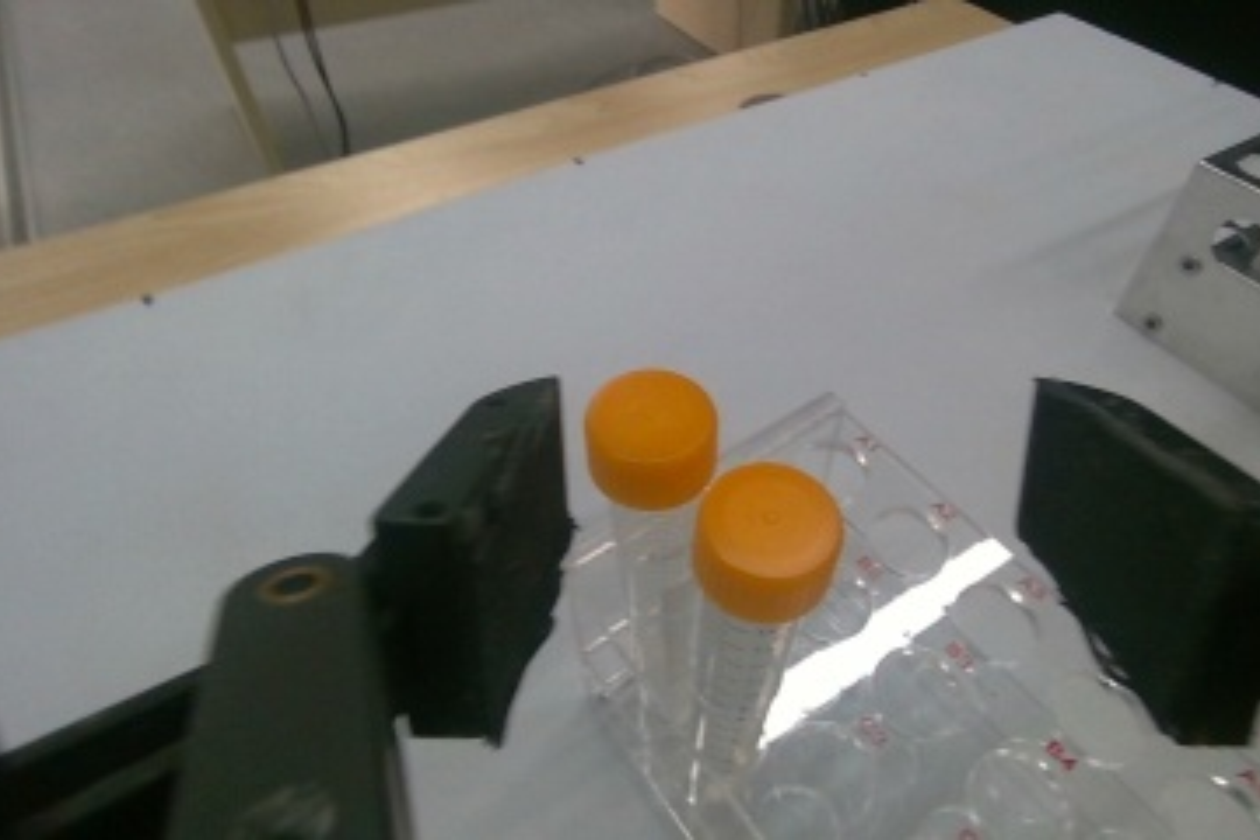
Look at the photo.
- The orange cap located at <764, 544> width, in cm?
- 1.9 centimeters
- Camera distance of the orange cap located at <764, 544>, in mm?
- 102 millimeters
